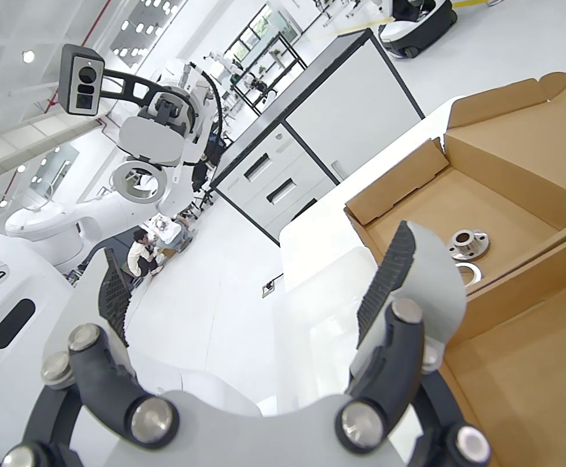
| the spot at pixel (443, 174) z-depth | 0.56 metres. |
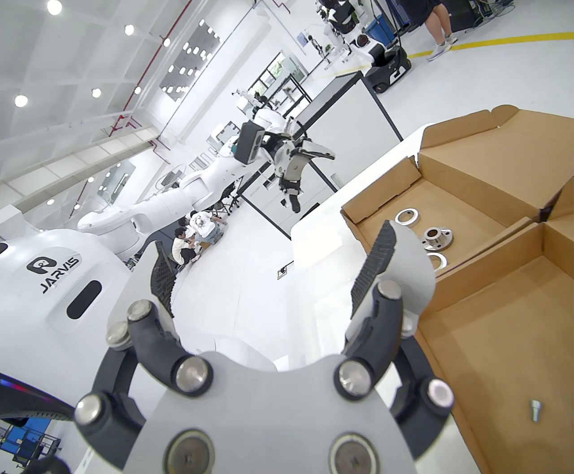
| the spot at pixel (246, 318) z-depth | 2.12 metres. |
